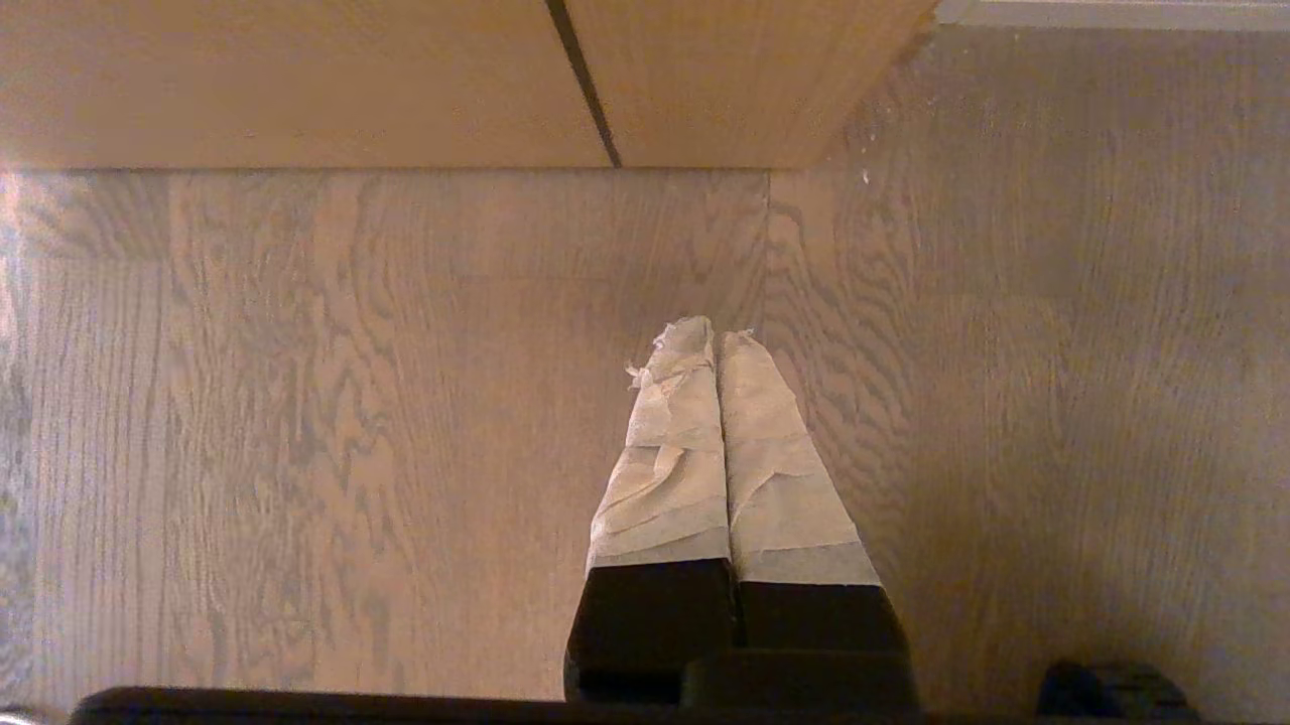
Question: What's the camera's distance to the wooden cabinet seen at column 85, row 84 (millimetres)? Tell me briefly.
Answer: Measured from the camera, the wooden cabinet seen at column 85, row 84 is 364 millimeters away.

